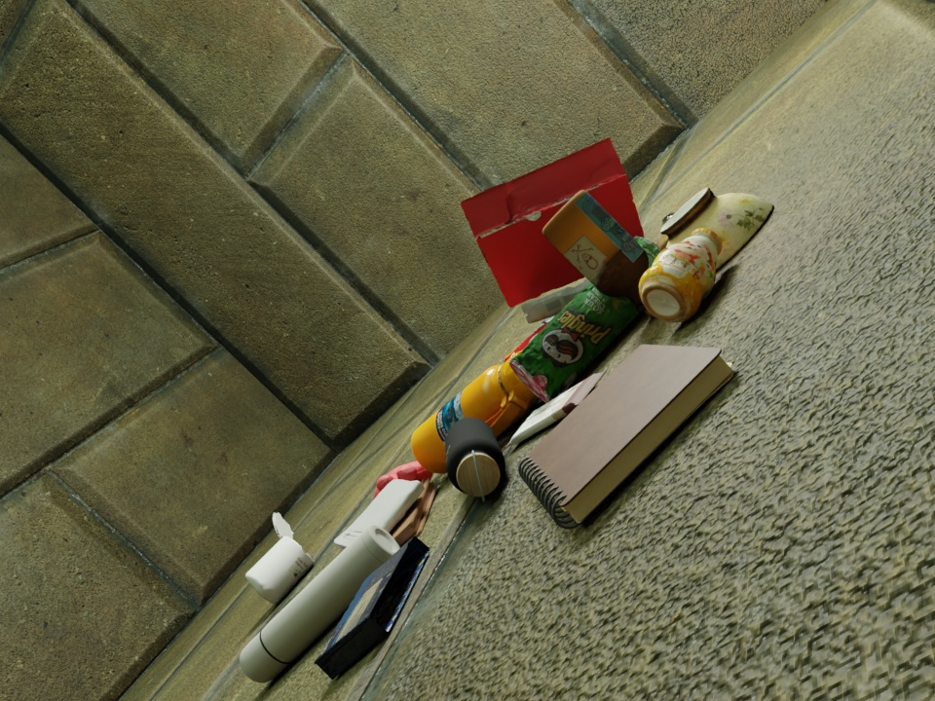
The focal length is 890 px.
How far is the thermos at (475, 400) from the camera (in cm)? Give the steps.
Opposite edges: (419, 462), (520, 380)
True size across the view ~ 17.0 cm
Apparent size = sqrt((520 - 419)**2 + (462 - 380)**2) = 130 px
Distance from the camera = focal length * true size / apparent size = 890 * 17.0 / 130 = 116.4 cm
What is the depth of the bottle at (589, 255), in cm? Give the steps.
Opposite edges: (551, 217), (641, 305)
True size across the view ~ 13.9 cm
Apparent size = sqrt((641 - 551)**2 + (305 - 217)**2) = 126 px
Distance from the camera = focal length * true size / apparent size = 890 * 13.9 / 126 = 98.2 cm
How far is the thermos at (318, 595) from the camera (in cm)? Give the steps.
Opposite edges: (246, 676), (390, 535)
True size across the view ~ 23.3 cm
Apparent size = sqrt((390 - 246)**2 + (676 - 535)**2) = 202 px
Distance from the camera = focal length * true size / apparent size = 890 * 23.3 / 202 = 102.7 cm
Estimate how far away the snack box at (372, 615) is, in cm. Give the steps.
Opposite edges: (419, 538), (331, 678)
True size across the view ~ 16.1 cm
Apparent size = sqrt((419 - 331)**2 + (678 - 538)**2) = 165 px
Distance from the camera = focal length * true size / apparent size = 890 * 16.1 / 165 = 86.8 cm
